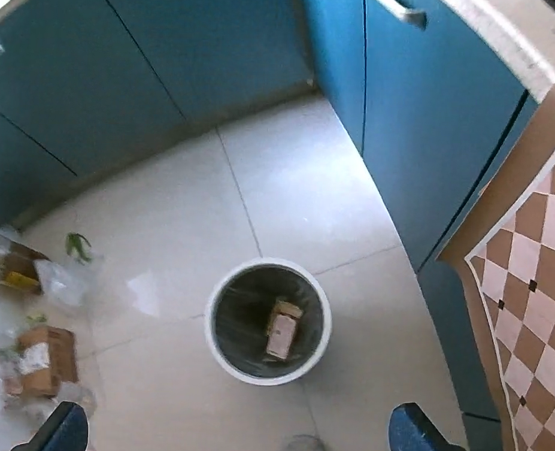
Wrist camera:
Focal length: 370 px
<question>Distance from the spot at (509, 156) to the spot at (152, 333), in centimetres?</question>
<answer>Approximately 95.0 centimetres</answer>
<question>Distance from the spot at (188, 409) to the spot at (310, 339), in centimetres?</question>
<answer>Approximately 40.8 centimetres</answer>
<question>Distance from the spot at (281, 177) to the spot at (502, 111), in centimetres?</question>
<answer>Approximately 79.5 centimetres</answer>
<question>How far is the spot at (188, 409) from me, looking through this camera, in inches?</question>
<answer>Approximately 34.0 inches</answer>
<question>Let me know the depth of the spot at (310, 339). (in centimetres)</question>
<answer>Approximately 74.5 centimetres</answer>
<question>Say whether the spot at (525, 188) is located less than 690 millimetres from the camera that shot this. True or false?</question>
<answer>True</answer>
